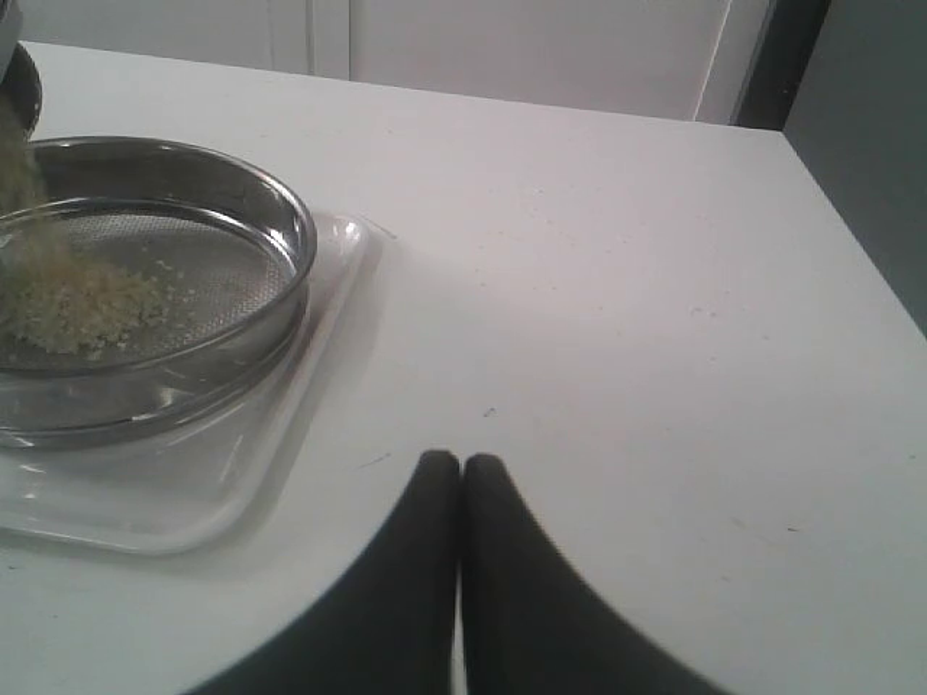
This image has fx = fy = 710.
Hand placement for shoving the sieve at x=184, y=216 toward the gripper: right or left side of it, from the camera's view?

Left.

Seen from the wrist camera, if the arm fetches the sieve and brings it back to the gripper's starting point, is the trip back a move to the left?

No.

